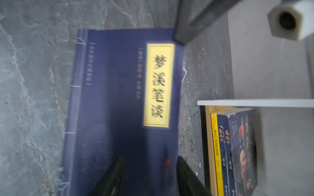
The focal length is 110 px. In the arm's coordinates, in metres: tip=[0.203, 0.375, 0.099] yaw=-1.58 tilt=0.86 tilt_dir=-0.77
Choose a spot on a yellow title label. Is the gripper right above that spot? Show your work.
Yellow title label: at (158, 85)
Spot straight below the gripper: (114, 140)
Offset right in the picture ≈ 0.008 m
Offset up in the picture ≈ 0.063 m
Picture right, in the arm's axes = (cos(yaw), sin(yaw)) = (cos(-1.58), sin(-1.58)) = (-0.009, -1.000)
Picture up, in the arm's axes = (-sin(yaw), cos(yaw)) = (1.000, -0.009)
Move = offset right * picture right + offset up * picture up = 0.008 * (-0.009, -1.000) + 0.063 * (1.000, -0.009) = (0.063, -0.009) m
New position = tip + move = (0.203, 0.375) + (0.063, -0.009) = (0.266, 0.366) m
Length of the move = sqrt(0.063^2 + (-0.009)^2) = 0.064 m
Lined up (within 0.02 m)? 0.064 >= 0.02, so no
